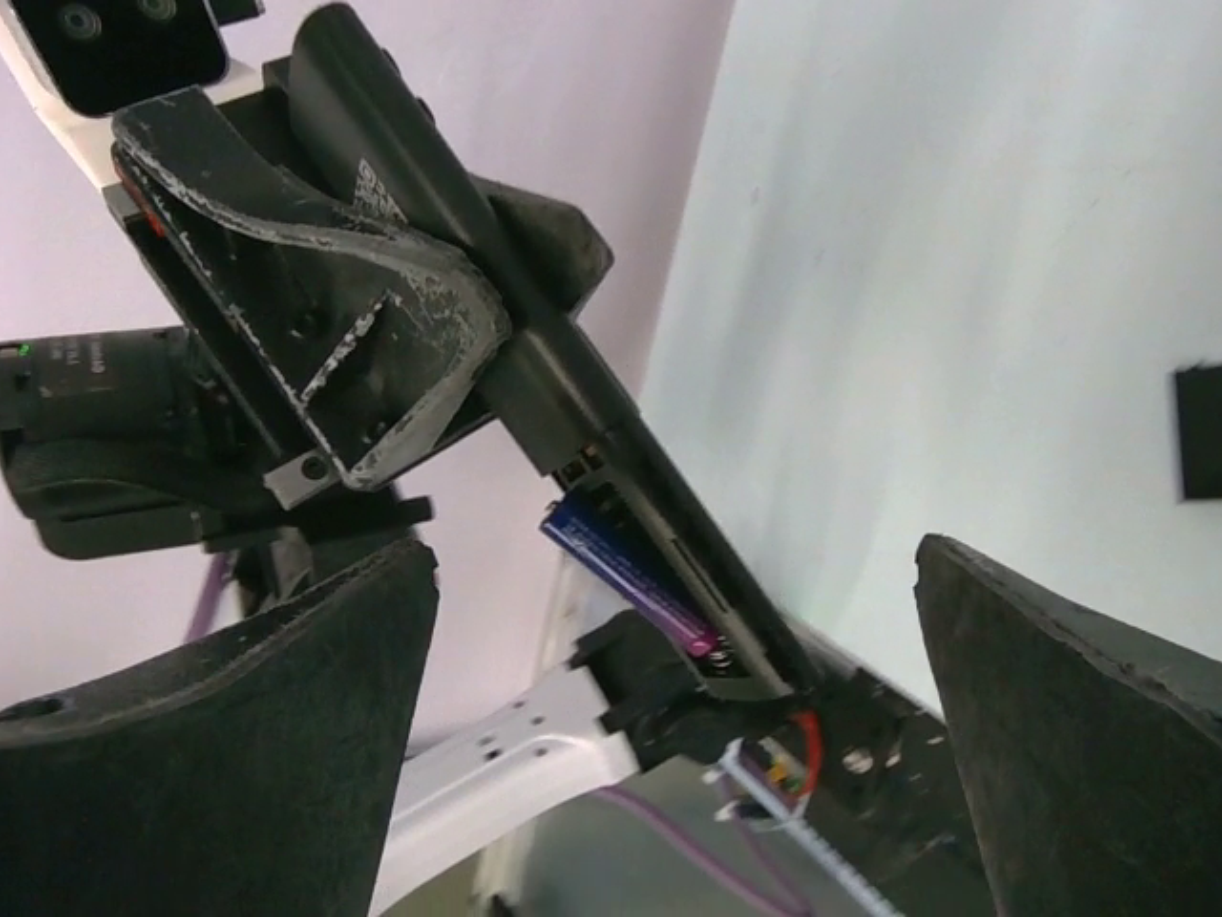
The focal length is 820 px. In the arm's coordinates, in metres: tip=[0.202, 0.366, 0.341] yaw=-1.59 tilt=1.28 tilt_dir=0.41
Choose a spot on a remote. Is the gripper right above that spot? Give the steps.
Remote: at (569, 383)
Where the gripper would land: (691, 556)
Gap right in the picture ≈ -0.006 m
Gap up in the picture ≈ 0.030 m
Picture right, in the arm's axes = (cos(yaw), sin(yaw)) = (cos(-1.59), sin(-1.59)) = (-0.019, -1.000)
Picture up, in the arm's axes = (-sin(yaw), cos(yaw)) = (1.000, -0.019)
Move = gap right * picture right + gap up * picture up = -0.006 * (-0.019, -1.000) + 0.030 * (1.000, -0.019) = (0.030, 0.005) m
Target = tip + move = (0.202, 0.366) + (0.030, 0.005) = (0.232, 0.371) m
Length of the move = sqrt(0.030^2 + 0.005^2) = 0.030 m
Lined up (within 0.02 m)? 0.030 >= 0.02, so no
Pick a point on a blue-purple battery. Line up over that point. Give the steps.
Blue-purple battery: at (627, 570)
Where the gripper would land: (691, 556)
Gap right in the picture ≈ -0.015 m
Gap up in the picture ≈ -0.002 m
Picture right, in the arm's axes = (cos(yaw), sin(yaw)) = (cos(-1.59), sin(-1.59)) = (-0.019, -1.000)
Picture up, in the arm's axes = (-sin(yaw), cos(yaw)) = (1.000, -0.019)
Move = gap right * picture right + gap up * picture up = -0.015 * (-0.019, -1.000) + (-0.002) * (1.000, -0.019) = (-0.002, 0.015) m
Target = tip + move = (0.202, 0.366) + (-0.002, 0.015) = (0.200, 0.381) m
Length of the move = sqrt((-0.002)^2 + 0.015^2) = 0.015 m
Lined up to begin with (within 0.02 m)? 0.015 < 0.02, so yes
